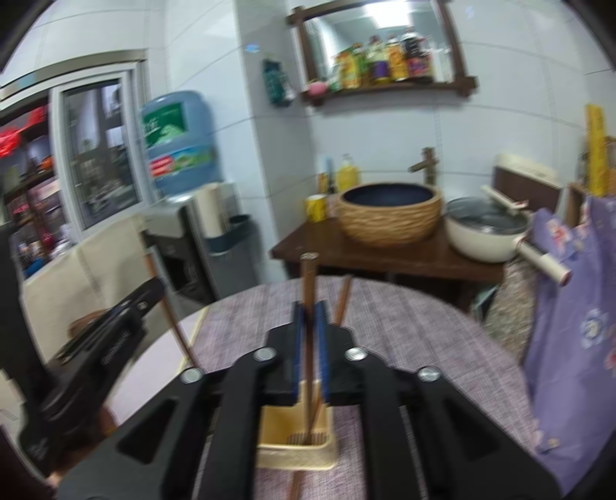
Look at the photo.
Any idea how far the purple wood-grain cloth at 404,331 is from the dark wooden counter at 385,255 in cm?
About 31.2 centimeters.
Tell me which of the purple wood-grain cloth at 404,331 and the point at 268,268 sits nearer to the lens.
The purple wood-grain cloth at 404,331.
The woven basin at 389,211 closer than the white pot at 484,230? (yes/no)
No.
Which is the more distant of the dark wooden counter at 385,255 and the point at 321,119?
The point at 321,119.
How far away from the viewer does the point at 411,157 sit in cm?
About 88.8 centimeters.
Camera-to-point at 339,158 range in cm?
About 104.3 centimeters.
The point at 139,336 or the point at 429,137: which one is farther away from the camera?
The point at 429,137.
